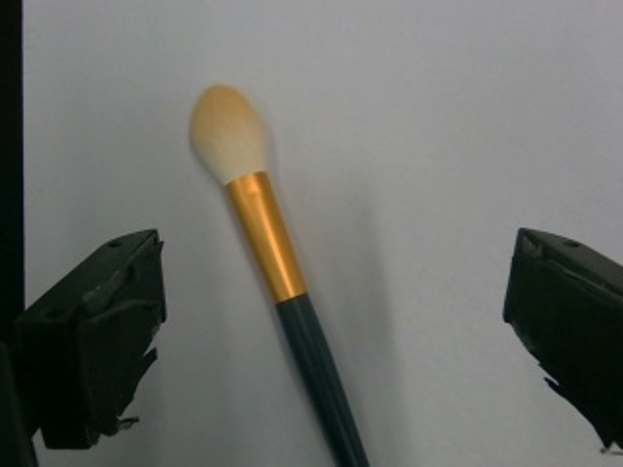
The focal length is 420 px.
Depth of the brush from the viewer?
The brush sits about 148 millimetres away.
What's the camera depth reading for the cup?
I'd need a view that shows the cup, and this one doesn't.
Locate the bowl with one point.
This photo doesn't show any bowl.
